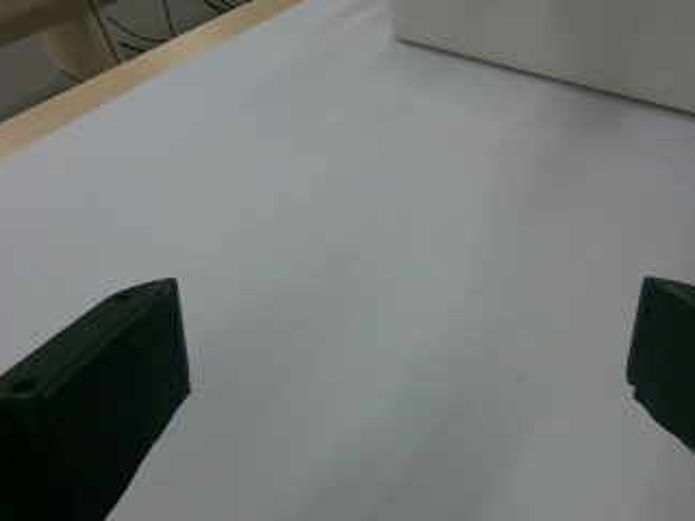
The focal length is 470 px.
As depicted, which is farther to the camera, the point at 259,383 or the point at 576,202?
the point at 576,202

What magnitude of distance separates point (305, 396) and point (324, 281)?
60mm

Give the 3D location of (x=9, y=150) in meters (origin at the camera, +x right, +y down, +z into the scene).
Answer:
(-0.258, -0.084, 0.370)

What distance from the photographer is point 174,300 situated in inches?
3.46

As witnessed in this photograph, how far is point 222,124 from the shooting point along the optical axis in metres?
0.336

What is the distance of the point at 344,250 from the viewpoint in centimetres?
24.6

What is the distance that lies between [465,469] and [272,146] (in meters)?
0.229

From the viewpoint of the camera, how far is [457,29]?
347 mm

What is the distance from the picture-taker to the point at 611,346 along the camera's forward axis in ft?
0.640

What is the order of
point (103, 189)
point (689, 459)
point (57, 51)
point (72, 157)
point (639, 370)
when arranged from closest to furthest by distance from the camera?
point (639, 370)
point (689, 459)
point (103, 189)
point (72, 157)
point (57, 51)

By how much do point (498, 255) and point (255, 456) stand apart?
14.6 centimetres

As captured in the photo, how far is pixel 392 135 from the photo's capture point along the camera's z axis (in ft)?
1.020

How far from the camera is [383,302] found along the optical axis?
0.221m

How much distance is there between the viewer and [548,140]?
29.2 cm

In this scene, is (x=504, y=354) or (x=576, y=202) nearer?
(x=504, y=354)

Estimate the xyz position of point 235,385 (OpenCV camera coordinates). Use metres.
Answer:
(-0.047, 0.053, 0.200)

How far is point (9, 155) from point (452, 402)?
33.6 centimetres

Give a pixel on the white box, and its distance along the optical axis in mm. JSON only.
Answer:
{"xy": [607, 48], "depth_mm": 291}
